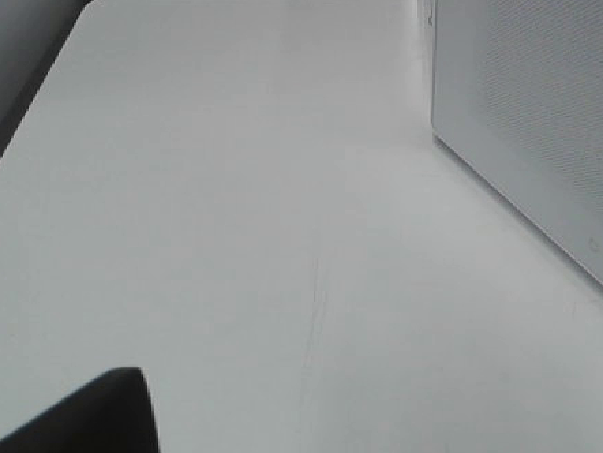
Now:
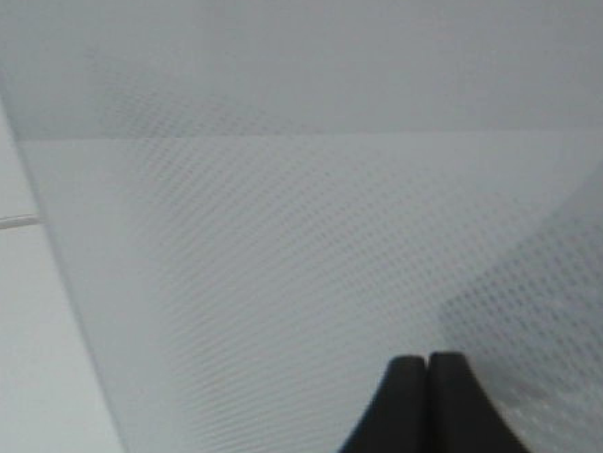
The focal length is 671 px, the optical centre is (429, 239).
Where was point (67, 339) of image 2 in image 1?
[395, 54]
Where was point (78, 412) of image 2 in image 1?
[406, 90]
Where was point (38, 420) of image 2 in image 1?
[386, 90]
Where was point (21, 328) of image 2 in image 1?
[368, 43]
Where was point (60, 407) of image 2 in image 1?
[396, 86]
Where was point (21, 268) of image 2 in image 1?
[362, 10]
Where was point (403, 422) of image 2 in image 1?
on the gripper
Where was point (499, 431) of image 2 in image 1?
on the gripper
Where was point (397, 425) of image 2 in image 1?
on the gripper
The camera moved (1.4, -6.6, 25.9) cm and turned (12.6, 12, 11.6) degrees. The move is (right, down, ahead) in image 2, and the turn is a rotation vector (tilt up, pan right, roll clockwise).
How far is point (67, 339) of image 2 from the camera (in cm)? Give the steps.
Match in image 1: (395, 54)
Lens distortion: small
Corrected for the turn = (395, 54) rotated by (-12.6, -12, -11.6) degrees = (232, 226)
Disparity in x = 232 - 67 = 165 px
Pixels from centre = 232 - 429 = -197 px
Depth = (focal length * move right - pixels from centre * move ahead) / disparity = (671 * 1.4 - (-197) * 25.9) / 165 = (939.4 - (-5102.3)) / 165 = 6041.7 / 165 = 36.6 cm
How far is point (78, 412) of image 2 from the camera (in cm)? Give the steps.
Match in image 1: (406, 90)
Lens distortion: small
Corrected for the turn = (406, 90) rotated by (-12.6, -12, -11.6) degrees = (250, 259)
Disparity in x = 250 - 78 = 172 px
Pixels from centre = 250 - 429 = -179 px
Depth = (focal length * move right - pixels from centre * move ahead) / disparity = (671 * 1.4 - (-179) * 25.9) / 172 = (939.4 - (-4636.1)) / 172 = 5575.5 / 172 = 32.4 cm
